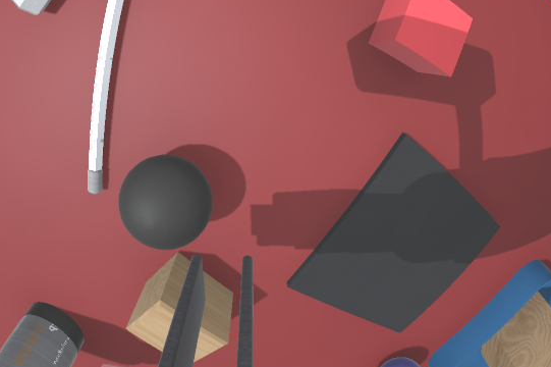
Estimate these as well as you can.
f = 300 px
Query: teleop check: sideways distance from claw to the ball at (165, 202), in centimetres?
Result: 2.0 cm to the left
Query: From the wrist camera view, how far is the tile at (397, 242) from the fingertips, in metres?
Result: 0.097 m
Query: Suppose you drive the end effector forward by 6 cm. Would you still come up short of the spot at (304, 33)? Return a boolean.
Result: false
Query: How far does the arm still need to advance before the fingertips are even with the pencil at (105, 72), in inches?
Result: 1.2 in
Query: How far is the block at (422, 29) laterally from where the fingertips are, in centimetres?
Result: 7.0 cm to the right
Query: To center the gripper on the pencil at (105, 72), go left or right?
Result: left
